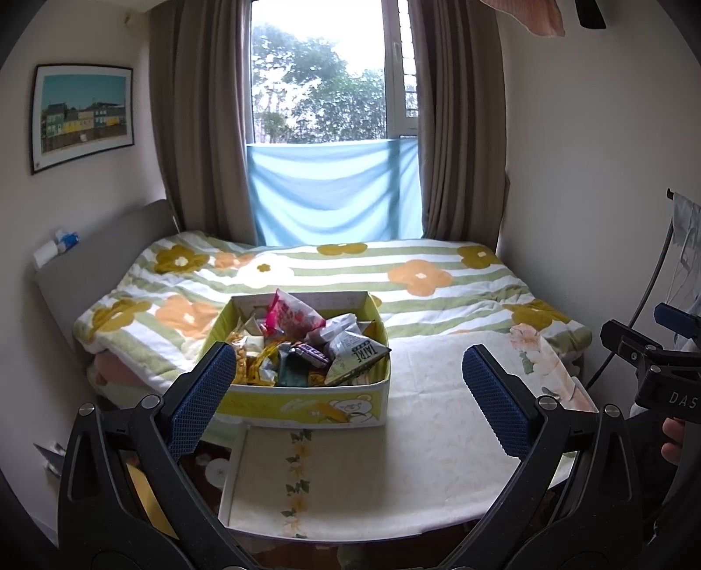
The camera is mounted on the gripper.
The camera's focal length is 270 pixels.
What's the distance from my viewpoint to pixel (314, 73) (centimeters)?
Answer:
Around 135 centimeters.
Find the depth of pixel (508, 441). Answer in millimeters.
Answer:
Pixel (508, 441) sits about 68 millimeters away.
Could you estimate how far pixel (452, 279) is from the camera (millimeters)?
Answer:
It's about 1160 millimeters away.
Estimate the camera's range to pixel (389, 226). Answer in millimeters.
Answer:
Around 1771 millimeters.
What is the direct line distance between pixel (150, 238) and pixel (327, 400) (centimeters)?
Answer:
Approximately 145 centimeters.
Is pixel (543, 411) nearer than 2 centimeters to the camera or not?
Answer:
no
